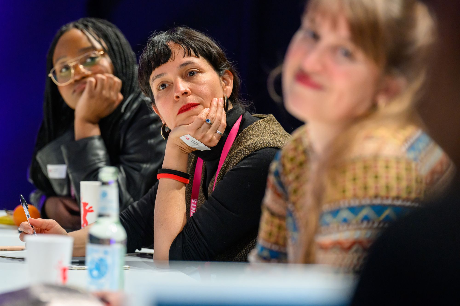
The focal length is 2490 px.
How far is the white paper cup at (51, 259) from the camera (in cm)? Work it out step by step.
Edges: (48, 234), (48, 282)
Physical size ~ 7.4 cm
Apparent size = 282 - 234 = 48 px
Distance = focal length * physical size / apparent size = 2490 * 7.4 / 48 = 383.9 cm
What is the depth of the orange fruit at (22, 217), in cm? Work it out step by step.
Edges: (13, 219), (37, 209)
Physical size ~ 4.9 cm
Apparent size = sqrt((37 - 13)**2 + (219 - 209)**2) = 26 px
Distance = focal length * physical size / apparent size = 2490 * 4.9 / 26 = 469.3 cm
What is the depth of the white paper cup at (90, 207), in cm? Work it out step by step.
Edges: (85, 181), (85, 226)
Physical size ~ 8.2 cm
Apparent size = 226 - 181 = 45 px
Distance = focal length * physical size / apparent size = 2490 * 8.2 / 45 = 453.7 cm
